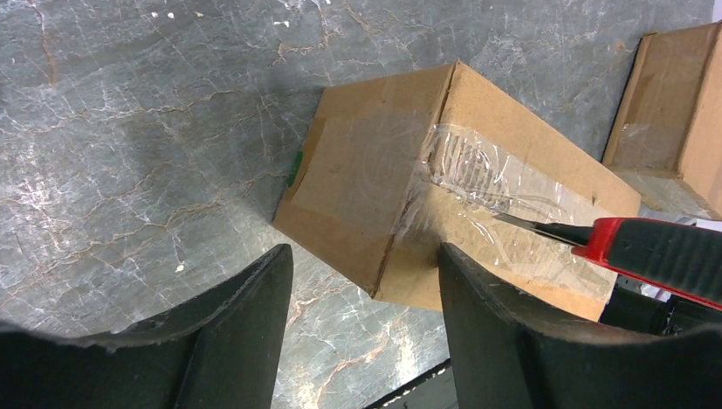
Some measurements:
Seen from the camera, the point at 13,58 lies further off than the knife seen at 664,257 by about 75 millimeters.
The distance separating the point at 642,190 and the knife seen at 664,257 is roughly 450 millimeters.
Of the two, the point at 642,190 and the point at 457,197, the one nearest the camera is the point at 457,197.
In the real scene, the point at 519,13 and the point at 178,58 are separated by 275 millimeters, point to point.
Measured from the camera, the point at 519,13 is 318 millimeters away.
